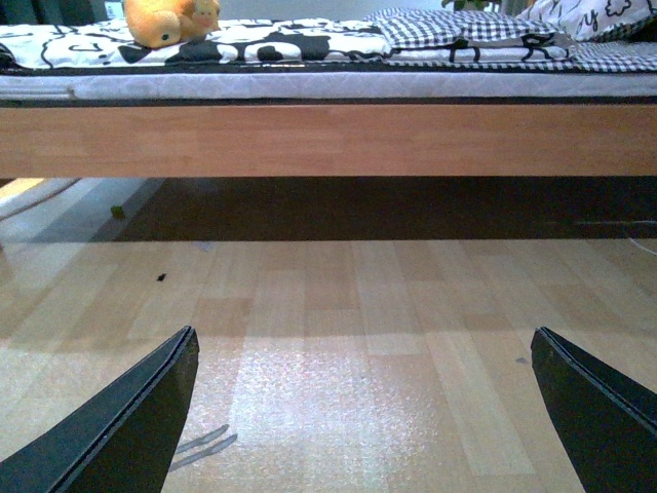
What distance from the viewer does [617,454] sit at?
76 mm

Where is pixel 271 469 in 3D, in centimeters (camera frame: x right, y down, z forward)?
(-8.7, 33.5, 62.3)

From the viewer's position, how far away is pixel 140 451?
7.6cm

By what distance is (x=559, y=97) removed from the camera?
35.83 inches

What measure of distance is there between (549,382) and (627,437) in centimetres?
2.1

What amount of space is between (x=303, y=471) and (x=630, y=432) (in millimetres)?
633

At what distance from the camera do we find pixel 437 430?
679 millimetres

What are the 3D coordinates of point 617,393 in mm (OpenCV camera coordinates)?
(54, 27, 76)

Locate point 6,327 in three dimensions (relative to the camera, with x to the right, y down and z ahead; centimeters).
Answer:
(-72.2, 17.1, 90.8)

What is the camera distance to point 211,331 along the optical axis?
90.0cm

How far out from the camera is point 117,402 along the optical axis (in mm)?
73

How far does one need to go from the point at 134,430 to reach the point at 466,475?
0.659 metres

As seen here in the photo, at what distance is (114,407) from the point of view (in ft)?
0.237

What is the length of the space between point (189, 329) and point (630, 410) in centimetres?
9.2

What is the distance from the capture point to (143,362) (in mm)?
85

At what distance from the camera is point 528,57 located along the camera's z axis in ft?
3.072

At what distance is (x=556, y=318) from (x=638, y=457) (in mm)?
980

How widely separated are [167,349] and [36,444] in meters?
0.028
